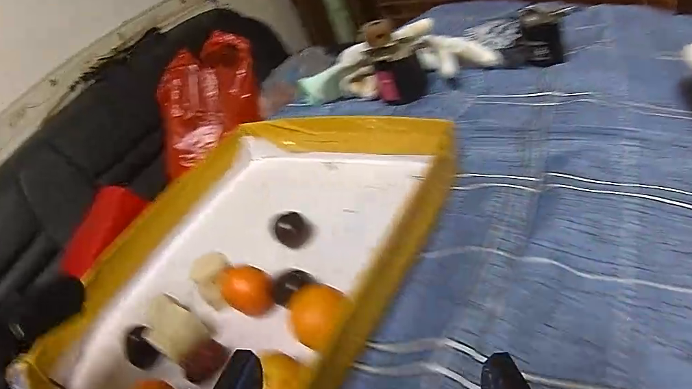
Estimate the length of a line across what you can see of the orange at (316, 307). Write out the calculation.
True span ≈ 3.3 cm
Edges: (299, 340), (328, 286)
Span in pixels = √((328 - 299)² + (340 - 286)²) = 61 px
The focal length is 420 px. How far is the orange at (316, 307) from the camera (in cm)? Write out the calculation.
Depth = focal length × true span / span in pixels = 420 × 3.3 / 61 = 22.7 cm
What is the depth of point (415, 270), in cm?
25.6
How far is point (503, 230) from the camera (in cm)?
25.6
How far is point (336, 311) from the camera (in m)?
0.218
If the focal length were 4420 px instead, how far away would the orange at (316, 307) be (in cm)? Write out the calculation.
Depth = focal length × true span / span in pixels = 4420 × 3.3 / 61 = 239.1 cm
